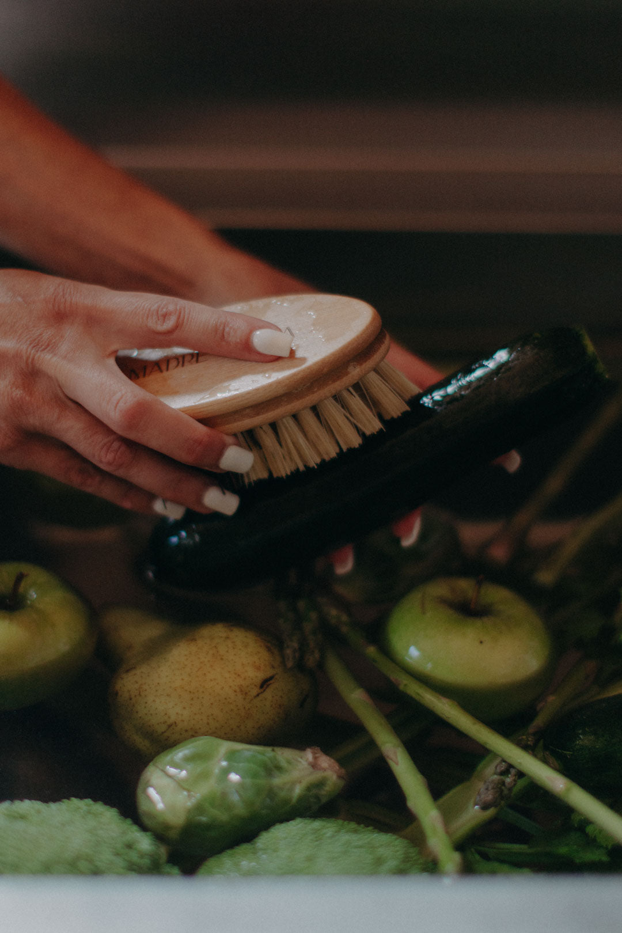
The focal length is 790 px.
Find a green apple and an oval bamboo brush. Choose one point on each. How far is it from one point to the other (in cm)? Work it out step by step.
Green apple: pixel (471, 644), depth ≈ 29.8 cm
Oval bamboo brush: pixel (288, 386), depth ≈ 26.4 cm
Offset in the image plane ≈ 11.6 cm
Depth offset = 29.8 - 26.4 = 3.4 cm
Total distance = sqrt(offset in the image plane^2 + depth offset^2) = sqrt(11.6^2 + 3.4^2) = 12.1 cm
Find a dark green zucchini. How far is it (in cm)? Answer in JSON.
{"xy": [382, 466], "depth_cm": 31.1}
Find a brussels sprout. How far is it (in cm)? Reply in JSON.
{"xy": [230, 792], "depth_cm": 25.1}
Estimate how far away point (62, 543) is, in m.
0.384
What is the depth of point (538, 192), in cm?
37.9
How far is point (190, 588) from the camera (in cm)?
34.6
